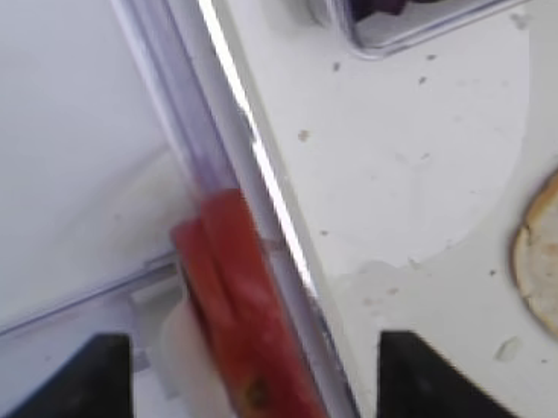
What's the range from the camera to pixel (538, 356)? It's roughly 29.1 cm from the lens.
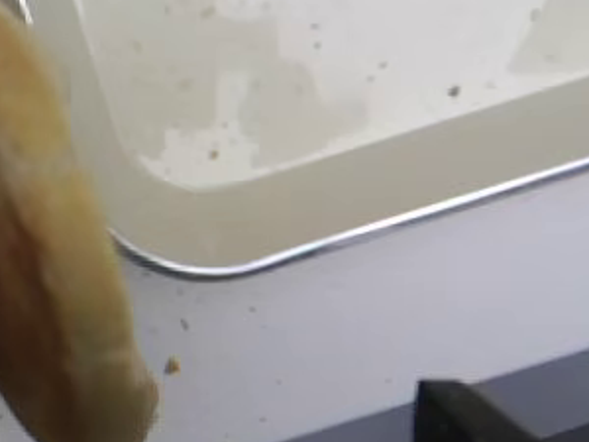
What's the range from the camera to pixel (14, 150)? It's roughly 12.1 cm from the lens.
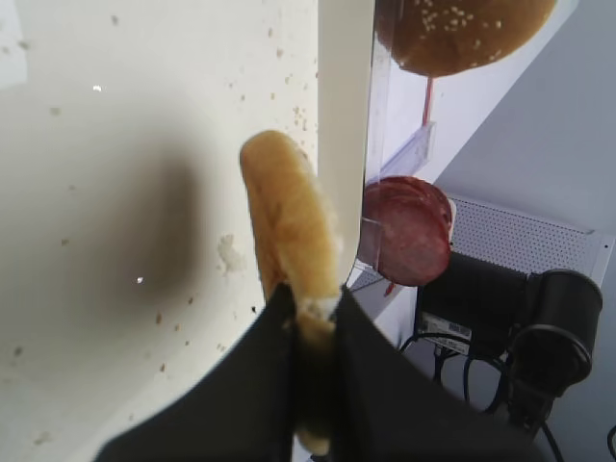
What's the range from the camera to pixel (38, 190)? It's roughly 12.0 cm from the lens.
